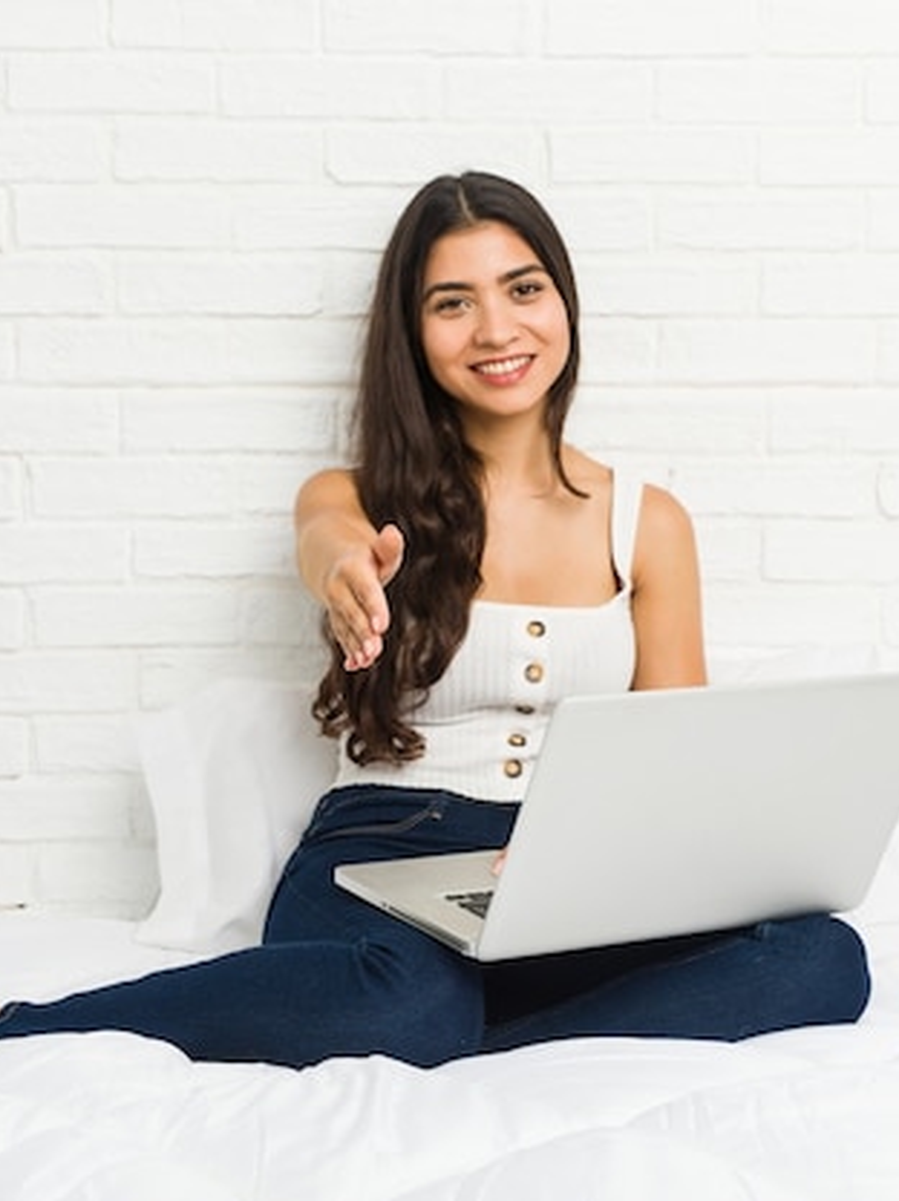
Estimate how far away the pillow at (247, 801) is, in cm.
212.3
